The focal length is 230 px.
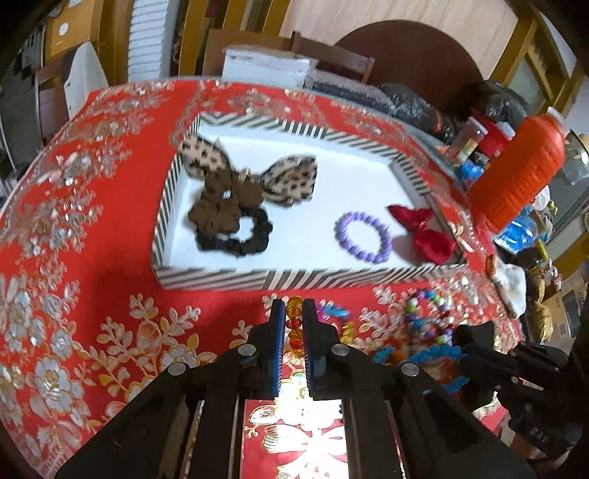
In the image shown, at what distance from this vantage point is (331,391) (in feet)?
0.209

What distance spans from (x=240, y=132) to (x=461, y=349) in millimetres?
342

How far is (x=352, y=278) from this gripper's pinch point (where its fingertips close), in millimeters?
65

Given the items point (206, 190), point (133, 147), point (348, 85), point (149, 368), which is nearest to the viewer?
point (149, 368)

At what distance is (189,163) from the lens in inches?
7.77

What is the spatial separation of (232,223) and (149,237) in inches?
3.14

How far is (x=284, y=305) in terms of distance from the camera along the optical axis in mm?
113

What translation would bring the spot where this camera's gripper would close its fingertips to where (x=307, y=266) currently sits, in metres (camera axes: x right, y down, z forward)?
(0.011, -0.018, 0.068)

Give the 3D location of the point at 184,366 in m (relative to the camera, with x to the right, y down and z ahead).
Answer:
(-0.039, 0.042, 0.066)

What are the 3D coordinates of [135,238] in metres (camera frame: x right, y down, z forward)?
(-0.142, -0.008, 0.166)

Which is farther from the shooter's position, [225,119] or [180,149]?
[225,119]

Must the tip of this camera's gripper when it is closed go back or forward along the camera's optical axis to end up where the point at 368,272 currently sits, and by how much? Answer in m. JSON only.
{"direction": "forward", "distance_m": 0.039}

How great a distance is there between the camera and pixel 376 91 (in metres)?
0.662

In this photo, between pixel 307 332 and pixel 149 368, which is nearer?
pixel 307 332

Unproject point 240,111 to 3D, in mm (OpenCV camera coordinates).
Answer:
(-96, -241, 342)

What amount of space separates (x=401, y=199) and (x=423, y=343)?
214 mm

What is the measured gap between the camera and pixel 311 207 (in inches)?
9.51

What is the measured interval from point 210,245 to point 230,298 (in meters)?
0.045

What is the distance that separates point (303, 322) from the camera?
98 mm

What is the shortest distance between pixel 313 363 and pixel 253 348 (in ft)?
0.076

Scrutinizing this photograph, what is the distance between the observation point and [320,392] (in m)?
0.064

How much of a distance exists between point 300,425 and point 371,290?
0.136 meters

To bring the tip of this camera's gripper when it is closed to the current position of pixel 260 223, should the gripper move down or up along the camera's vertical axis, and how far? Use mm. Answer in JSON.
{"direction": "up", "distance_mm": 56}

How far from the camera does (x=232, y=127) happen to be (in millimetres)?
264

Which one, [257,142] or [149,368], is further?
[257,142]

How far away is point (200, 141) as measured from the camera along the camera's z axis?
19.0cm

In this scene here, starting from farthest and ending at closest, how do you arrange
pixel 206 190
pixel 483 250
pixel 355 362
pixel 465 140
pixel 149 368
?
pixel 465 140, pixel 483 250, pixel 206 190, pixel 149 368, pixel 355 362
